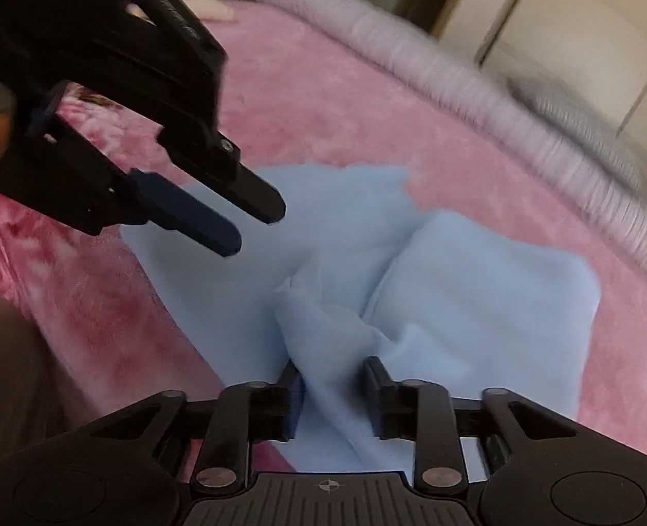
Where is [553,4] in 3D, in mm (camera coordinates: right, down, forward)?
(1228, -1418, 1446)

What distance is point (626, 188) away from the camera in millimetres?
677

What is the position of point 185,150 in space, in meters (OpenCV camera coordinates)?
(-0.044, -0.036, 0.113)

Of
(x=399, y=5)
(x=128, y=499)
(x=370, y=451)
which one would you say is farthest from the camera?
(x=399, y=5)

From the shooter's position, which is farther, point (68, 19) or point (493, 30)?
point (493, 30)

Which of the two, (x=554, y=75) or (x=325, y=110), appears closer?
(x=325, y=110)

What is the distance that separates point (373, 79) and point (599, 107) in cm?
166.3

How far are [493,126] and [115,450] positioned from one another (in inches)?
32.60

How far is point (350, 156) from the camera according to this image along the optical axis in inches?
16.79

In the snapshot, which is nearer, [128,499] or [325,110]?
[128,499]

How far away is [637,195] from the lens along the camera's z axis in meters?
0.691

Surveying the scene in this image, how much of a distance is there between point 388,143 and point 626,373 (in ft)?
1.429

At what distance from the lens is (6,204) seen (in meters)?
0.182

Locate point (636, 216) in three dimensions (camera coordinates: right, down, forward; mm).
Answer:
(653, -105, 601)

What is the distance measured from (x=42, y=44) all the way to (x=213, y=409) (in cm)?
11.5

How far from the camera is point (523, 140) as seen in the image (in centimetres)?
68.6

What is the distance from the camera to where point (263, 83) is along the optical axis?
1.648ft

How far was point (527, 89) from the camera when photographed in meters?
0.756

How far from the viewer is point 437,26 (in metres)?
1.831

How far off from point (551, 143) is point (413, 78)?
13.03 inches

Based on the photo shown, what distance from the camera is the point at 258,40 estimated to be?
0.676 meters

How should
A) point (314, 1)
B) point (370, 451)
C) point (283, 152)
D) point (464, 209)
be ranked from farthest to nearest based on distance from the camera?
1. point (314, 1)
2. point (464, 209)
3. point (283, 152)
4. point (370, 451)

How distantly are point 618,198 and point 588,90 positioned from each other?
147.1cm
